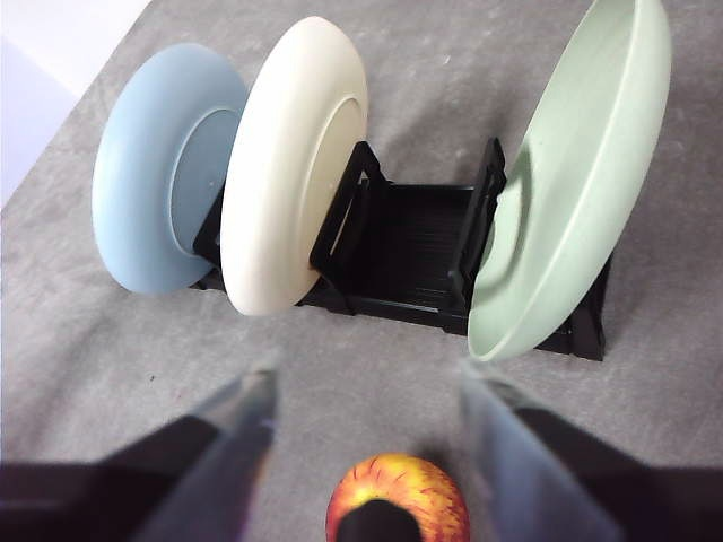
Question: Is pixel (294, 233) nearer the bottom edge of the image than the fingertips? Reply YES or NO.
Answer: NO.

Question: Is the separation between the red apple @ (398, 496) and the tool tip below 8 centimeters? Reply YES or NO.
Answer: NO.

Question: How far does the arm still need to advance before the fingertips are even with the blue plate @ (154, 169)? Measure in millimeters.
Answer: Roughly 214 millimeters.

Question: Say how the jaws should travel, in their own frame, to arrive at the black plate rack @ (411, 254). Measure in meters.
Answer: 0.033 meters to the right, 0.060 meters down and 0.257 meters forward.

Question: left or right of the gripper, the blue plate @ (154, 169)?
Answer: Left.

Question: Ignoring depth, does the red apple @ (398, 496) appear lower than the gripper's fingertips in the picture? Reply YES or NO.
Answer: YES.

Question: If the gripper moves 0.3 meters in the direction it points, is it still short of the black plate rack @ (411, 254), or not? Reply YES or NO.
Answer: NO.

